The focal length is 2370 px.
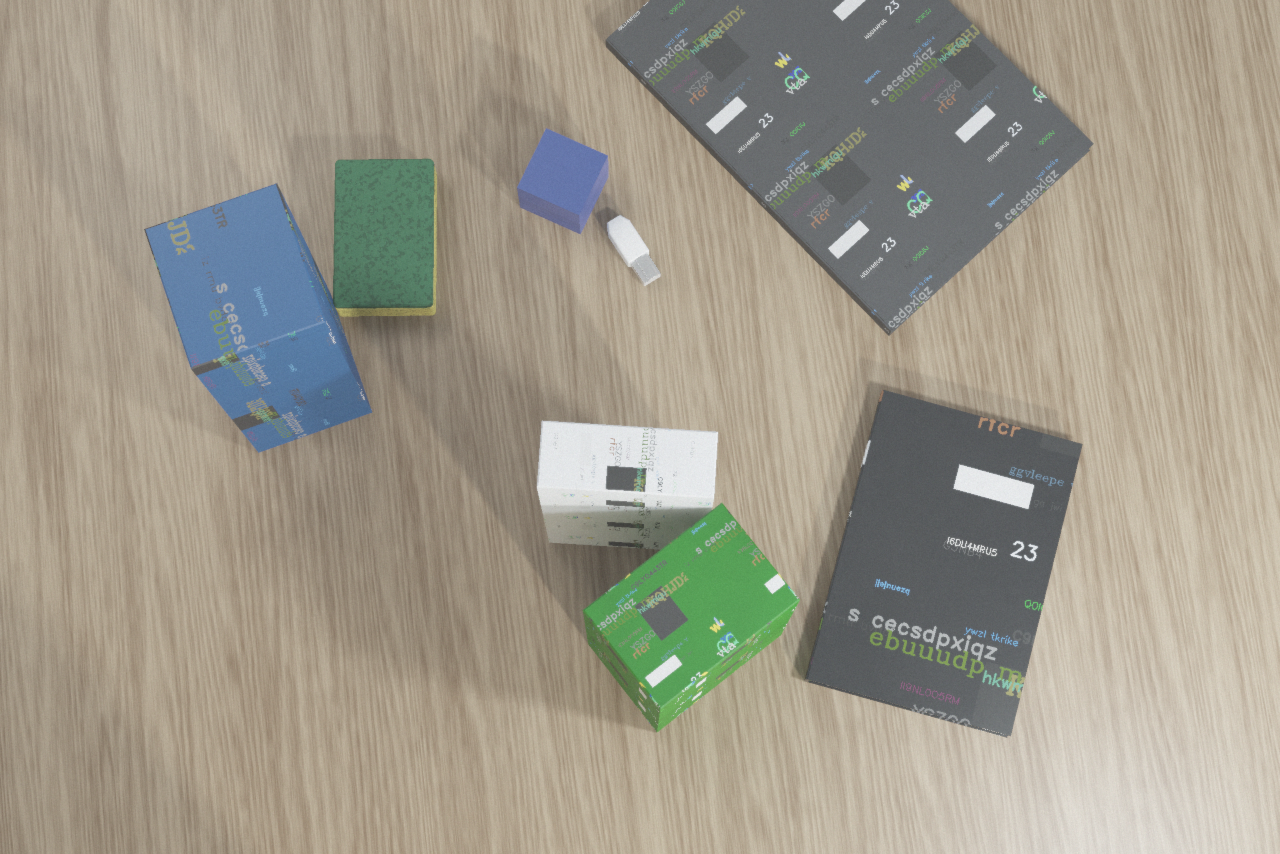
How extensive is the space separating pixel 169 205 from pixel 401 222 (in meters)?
0.14

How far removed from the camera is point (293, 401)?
1.30 m

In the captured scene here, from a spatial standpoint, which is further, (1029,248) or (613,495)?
(1029,248)

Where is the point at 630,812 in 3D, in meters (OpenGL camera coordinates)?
(-0.005, -0.219, -1.344)

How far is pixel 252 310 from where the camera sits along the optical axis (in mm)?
1177

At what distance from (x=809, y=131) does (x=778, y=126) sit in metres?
0.02

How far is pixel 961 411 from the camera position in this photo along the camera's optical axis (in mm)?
1377

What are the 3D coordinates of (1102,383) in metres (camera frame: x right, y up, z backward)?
(0.272, 0.026, -1.395)

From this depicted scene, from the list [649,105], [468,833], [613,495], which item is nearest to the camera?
[613,495]

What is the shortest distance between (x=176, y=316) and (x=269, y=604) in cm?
24.8

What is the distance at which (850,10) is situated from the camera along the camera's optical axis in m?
1.43

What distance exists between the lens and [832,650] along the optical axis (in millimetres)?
1348

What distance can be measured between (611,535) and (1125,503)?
30.3cm

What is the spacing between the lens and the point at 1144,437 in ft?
4.55

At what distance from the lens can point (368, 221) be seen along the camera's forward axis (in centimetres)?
138.7

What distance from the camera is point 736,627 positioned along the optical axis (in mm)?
1206

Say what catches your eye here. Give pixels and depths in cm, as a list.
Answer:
- block (563,181): 137.7 cm
- plug (632,249): 139.8 cm

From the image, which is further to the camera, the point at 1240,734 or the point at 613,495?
the point at 1240,734
